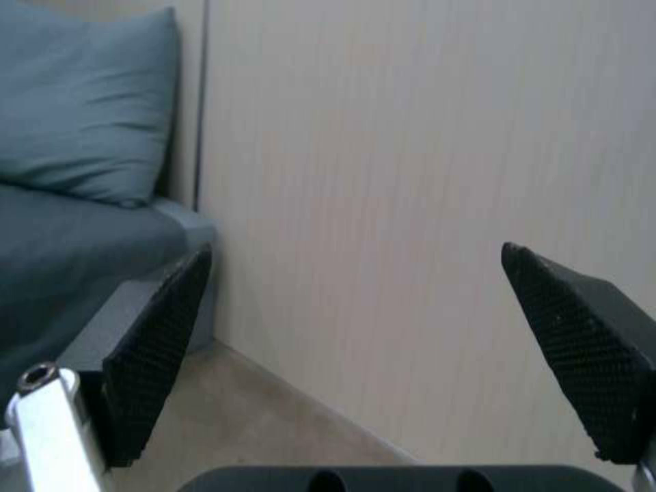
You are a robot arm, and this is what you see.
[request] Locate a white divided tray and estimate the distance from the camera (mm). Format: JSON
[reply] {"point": null, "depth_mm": null}
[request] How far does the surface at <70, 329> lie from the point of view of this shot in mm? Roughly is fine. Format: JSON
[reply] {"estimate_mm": 612}
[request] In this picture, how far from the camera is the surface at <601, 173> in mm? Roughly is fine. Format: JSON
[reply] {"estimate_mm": 466}
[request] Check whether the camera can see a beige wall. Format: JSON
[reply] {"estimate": true}
